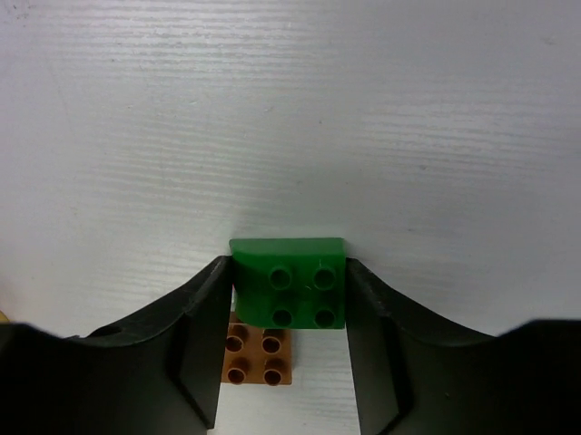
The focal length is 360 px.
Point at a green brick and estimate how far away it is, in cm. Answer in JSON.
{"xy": [289, 280], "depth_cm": 13.4}
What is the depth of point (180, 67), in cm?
13.5
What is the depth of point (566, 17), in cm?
12.1
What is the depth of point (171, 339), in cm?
7.3
